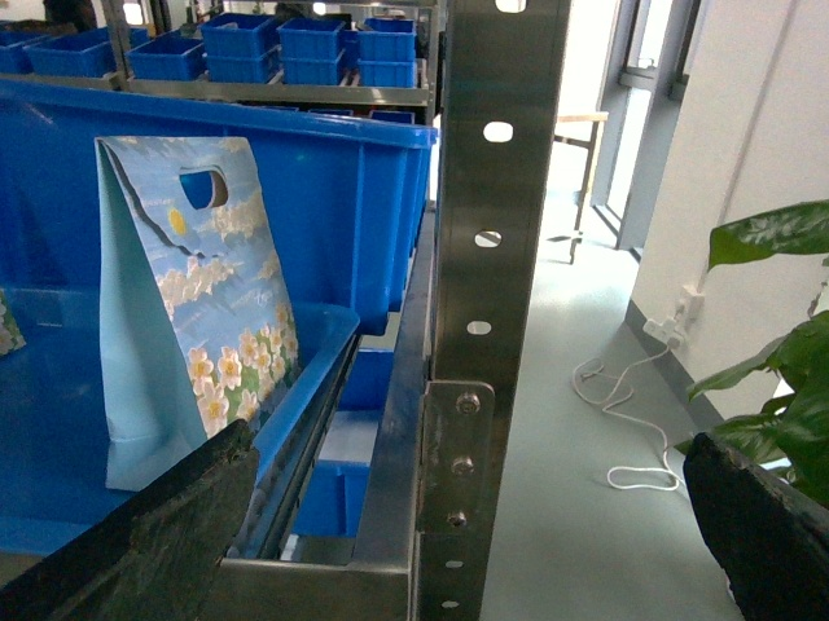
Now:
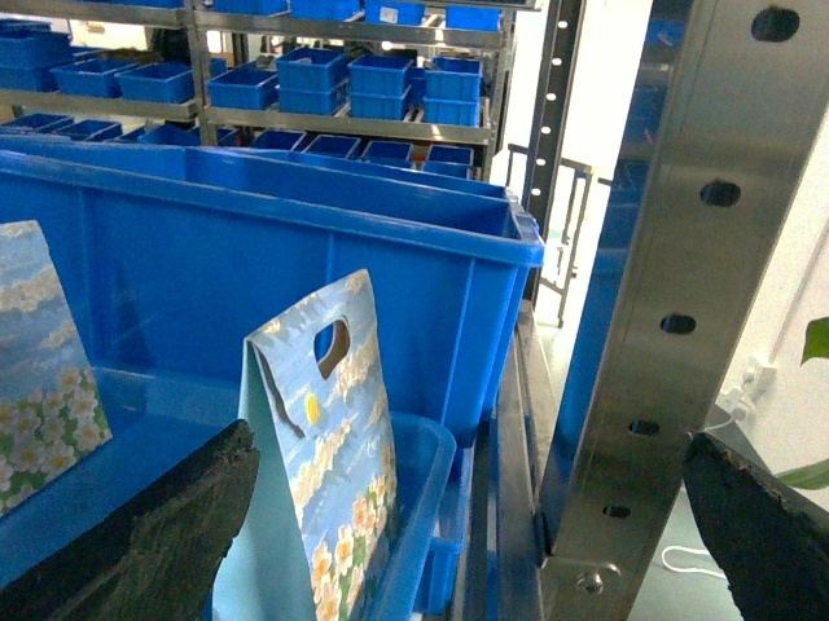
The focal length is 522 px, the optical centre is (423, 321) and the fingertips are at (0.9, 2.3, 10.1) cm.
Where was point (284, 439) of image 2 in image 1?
[146, 237]
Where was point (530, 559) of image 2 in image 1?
[416, 390]
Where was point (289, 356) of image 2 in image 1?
[147, 167]
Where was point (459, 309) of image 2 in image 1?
[354, 195]
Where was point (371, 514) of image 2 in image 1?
[264, 355]
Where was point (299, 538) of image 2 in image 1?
[172, 332]
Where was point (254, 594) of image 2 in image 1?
[147, 404]
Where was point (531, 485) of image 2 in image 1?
[426, 343]
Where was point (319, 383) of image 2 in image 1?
[187, 206]
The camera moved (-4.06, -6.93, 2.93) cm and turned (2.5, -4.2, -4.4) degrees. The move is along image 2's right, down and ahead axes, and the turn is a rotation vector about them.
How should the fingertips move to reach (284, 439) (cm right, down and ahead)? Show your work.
Match in image 1: (146, 237)
Lens distortion: small
Without the rotation = (146, 237) rotated by (-2.5, 4.2, 4.4) degrees = (201, 244)
Shift in y = 244 - 439 = -195 px
Pixels from centre = 244 - 321 = -77 px
Depth = (focal length * move down - pixels from centre * move ahead) / shift = (522 * (-6.93) - (-77) * 2.93) / (-195) = (-3617.46 - (-225.61)) / (-195) = -3391.85 / (-195) = 17.4 cm
Right of the camera = (x - centre x) * depth / focal length = (284 - 423) * 17.4 / 522 = -4.6 cm
Down from the camera = (y - centre y) * depth / focal length = (439 - 321) * 17.4 / 522 = 3.9 cm
Offset = (right, down, depth) - fingertips = (-4.6, 3.9, 17.4) - (0.9, 2.3, 10.1) = (-5.5, 1.6, 7.3) cm
Would the fingertips close on that exact spot? no
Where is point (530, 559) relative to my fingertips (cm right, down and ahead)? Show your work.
Match in image 1: (416, 390)
Lens distortion: small
Without the rotation = (416, 390) rotated by (-2.5, 4.2, 4.4) degrees = (448, 414)
Shift in y = 414 - 559 = -145 px
Pixels from centre = 414 - 321 = 93 px
Depth = (focal length * move down - pixels from centre * move ahead) / shift = (522 * (-6.93) - 93 * 2.93) / (-145) = (-3617.46 - 272.49) / (-145) = -3889.95 / (-145) = 26.8 cm
Right of the camera ~ 5.6 cm
Down from the camera ~ 12.4 cm
Offset = (right, down, depth) - fingertips = (5.6, 12.4, 26.8) - (0.9, 2.3, 10.1) = (4.7, 10.1, 16.7) cm
Would the fingertips close on that exact spot? no
